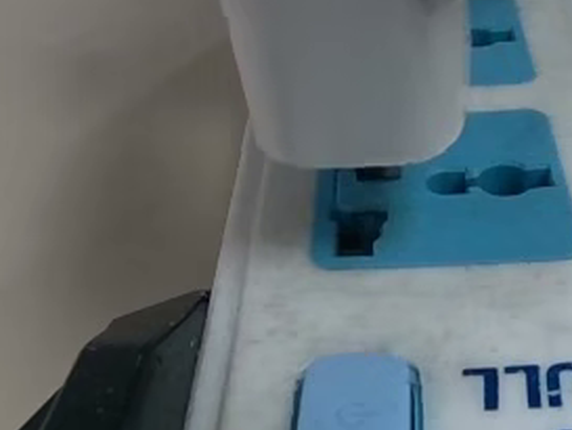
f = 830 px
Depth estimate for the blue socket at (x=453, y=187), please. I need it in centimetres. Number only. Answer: 10.9
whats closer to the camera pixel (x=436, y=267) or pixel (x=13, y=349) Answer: pixel (x=436, y=267)
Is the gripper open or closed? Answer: It can't be told from this photo, because a pair of fingers isn't clearly in view.
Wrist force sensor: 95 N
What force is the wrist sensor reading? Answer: 95 N
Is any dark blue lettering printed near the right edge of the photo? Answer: Yes, there is.
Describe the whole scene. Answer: A white power strip with blue socket panels lies on a plain greyish-beige surface. A pale, rounded block covers part of one panel, and a light blue button sits lower down. A black angular object shows at the bottom left.
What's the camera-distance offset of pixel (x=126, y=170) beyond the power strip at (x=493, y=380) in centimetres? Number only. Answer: 9.7
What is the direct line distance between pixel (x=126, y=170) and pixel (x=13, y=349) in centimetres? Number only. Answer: 4.9
